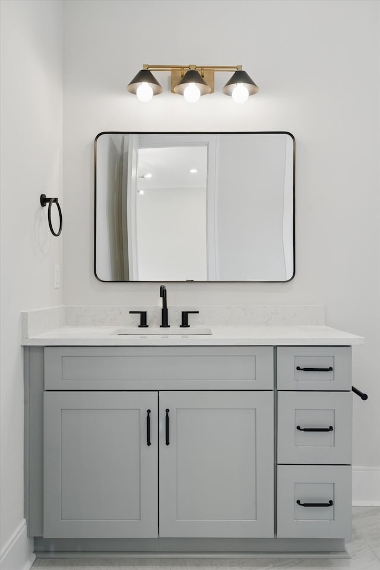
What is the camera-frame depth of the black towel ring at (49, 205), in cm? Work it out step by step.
Edge pixels: (43, 194), (58, 236)
Physical size across the line of sight ≈ 20.6 cm
Size in pixels = √((58 − 43)² + (236 − 194)²) = 45 px
Focal length ≈ 470 px
Depth = focal length × physical size ÷ size in pixels = 470 × 20.6 ÷ 45 = 215.2 cm
